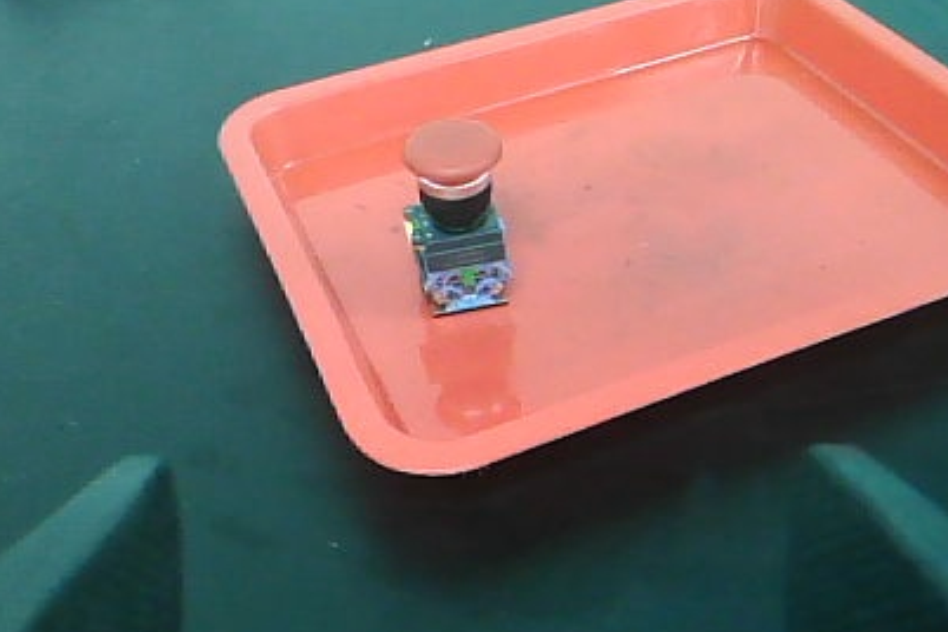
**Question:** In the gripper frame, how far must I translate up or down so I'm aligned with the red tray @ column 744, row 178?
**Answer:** Down 103 mm.

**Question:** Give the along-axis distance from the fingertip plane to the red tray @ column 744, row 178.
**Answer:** 417 mm.

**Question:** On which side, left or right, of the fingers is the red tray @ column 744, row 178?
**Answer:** Right.

